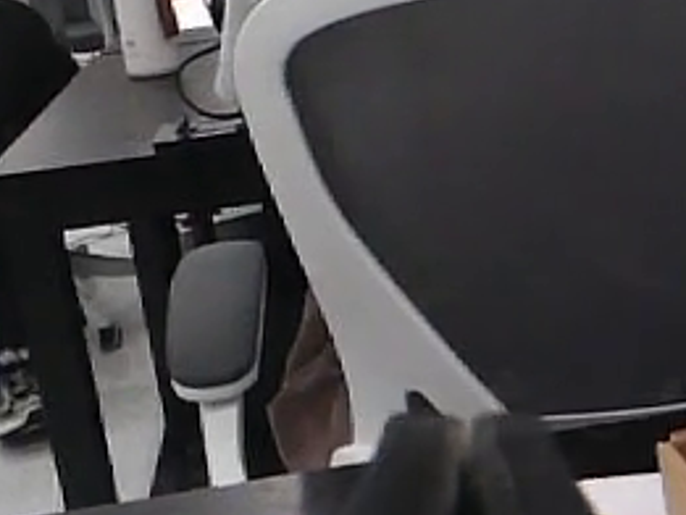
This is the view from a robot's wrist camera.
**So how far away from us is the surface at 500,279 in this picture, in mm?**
It's about 853mm away.

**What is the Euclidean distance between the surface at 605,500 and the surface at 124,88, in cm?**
Close to 135.9cm.

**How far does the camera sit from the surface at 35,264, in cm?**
Maybe 141.1cm.

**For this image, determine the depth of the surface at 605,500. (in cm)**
The depth is 57.4cm.

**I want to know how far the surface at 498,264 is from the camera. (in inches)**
Approximately 33.4in.

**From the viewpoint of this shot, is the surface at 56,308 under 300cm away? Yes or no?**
Yes

